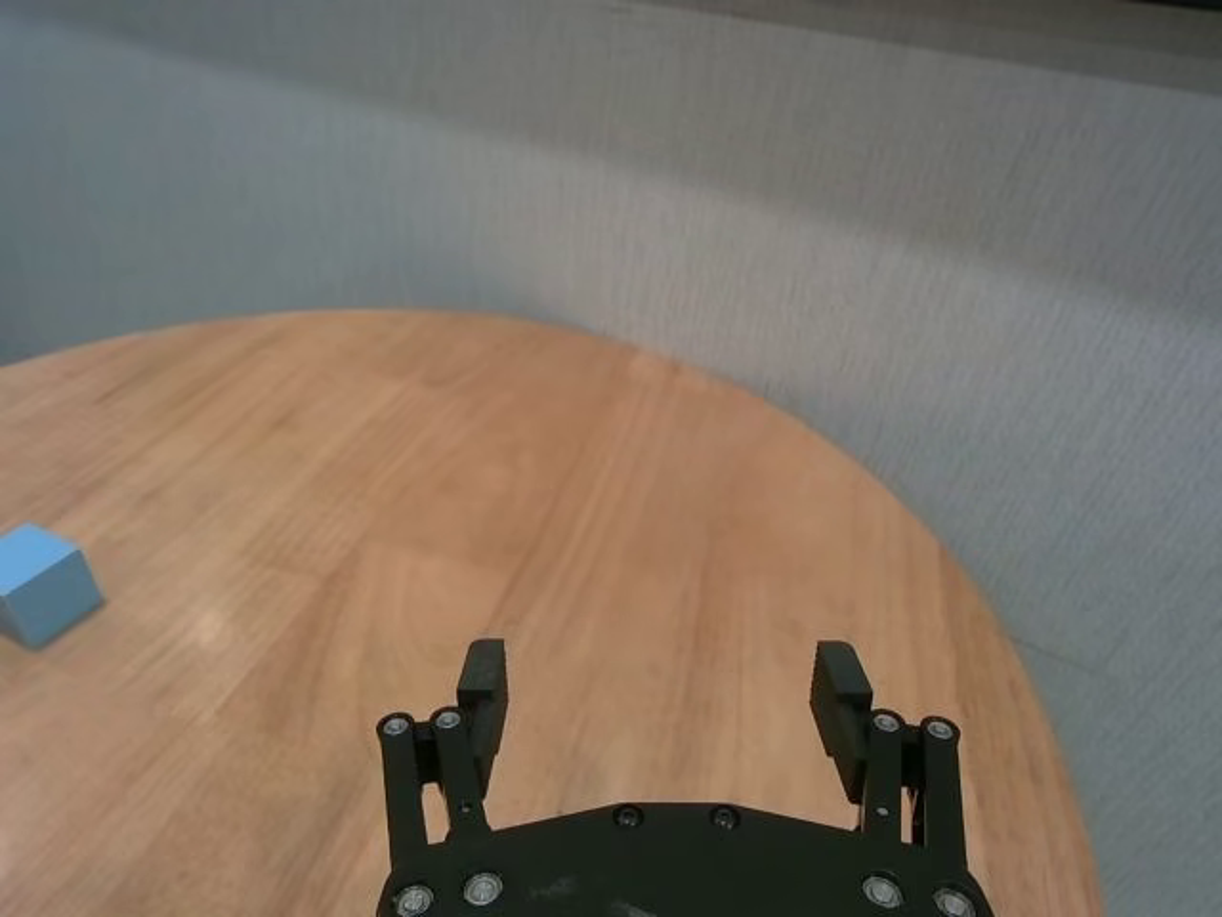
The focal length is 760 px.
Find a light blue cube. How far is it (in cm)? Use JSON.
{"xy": [42, 583], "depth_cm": 27.9}
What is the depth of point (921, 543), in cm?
38.3
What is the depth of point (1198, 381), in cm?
37.2
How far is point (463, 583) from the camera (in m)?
0.334
